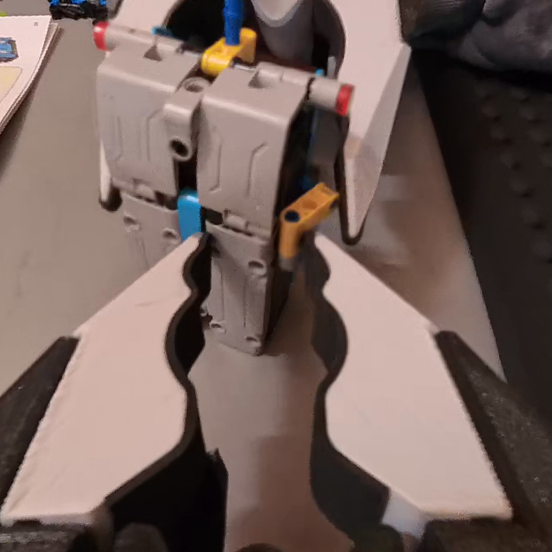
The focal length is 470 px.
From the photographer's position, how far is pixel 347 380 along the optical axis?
0.272 ft

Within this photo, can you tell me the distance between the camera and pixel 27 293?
0.697 ft

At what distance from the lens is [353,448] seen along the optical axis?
0.071 metres

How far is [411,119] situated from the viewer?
1.020ft

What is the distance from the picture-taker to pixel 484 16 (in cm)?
27.6

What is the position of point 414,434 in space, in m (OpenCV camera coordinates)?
(0.021, 0.025, 0.073)

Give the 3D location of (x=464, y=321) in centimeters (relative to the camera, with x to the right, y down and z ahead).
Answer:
(8.7, 2.1, 22.1)

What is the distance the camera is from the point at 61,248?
0.751 ft

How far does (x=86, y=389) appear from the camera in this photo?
0.261 ft

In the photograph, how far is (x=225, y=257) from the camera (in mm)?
152

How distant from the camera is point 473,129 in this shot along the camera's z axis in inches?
11.03

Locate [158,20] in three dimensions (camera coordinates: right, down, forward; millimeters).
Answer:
(-40, -87, 159)
